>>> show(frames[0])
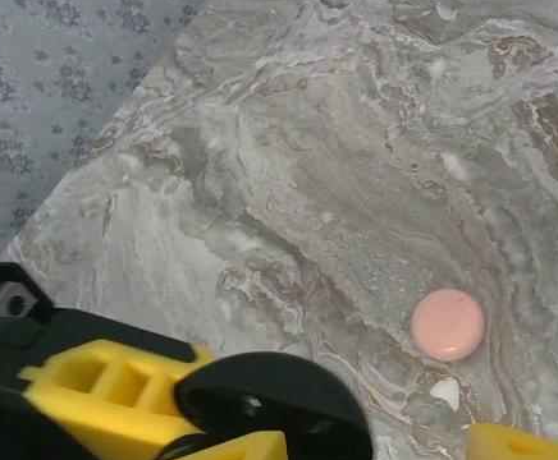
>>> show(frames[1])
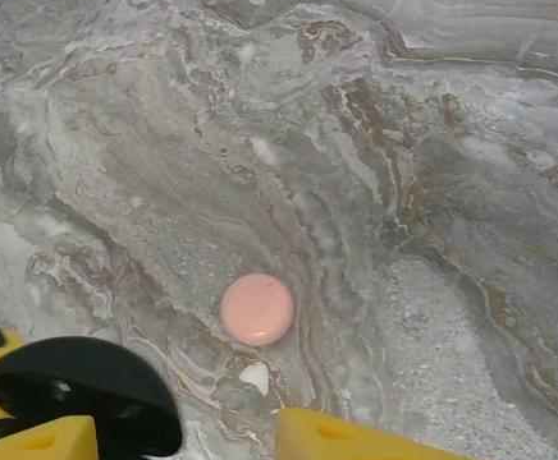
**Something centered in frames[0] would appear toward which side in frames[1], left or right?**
Left

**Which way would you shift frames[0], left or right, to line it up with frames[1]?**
Left

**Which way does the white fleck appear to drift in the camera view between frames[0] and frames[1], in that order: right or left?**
Left

